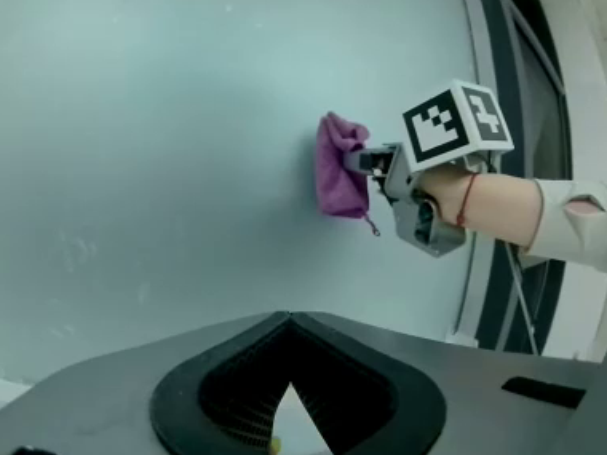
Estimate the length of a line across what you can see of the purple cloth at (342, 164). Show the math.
Physical size ≈ 13.1 cm
Endpoints: (341, 216), (343, 118)
Size in the image = sqrt((343 - 341)^2 + (216 - 118)^2) = 98 px
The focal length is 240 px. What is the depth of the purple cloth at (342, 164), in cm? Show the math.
Depth = focal length * physical size / size in the image = 240 * 13.1 / 98 = 32.1 cm
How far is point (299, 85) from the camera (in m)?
0.328
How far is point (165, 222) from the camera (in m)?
0.267
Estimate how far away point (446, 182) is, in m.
0.205
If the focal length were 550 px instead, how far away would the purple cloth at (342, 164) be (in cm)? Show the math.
Depth = focal length * physical size / size in the image = 550 * 13.1 / 98 = 73.5 cm
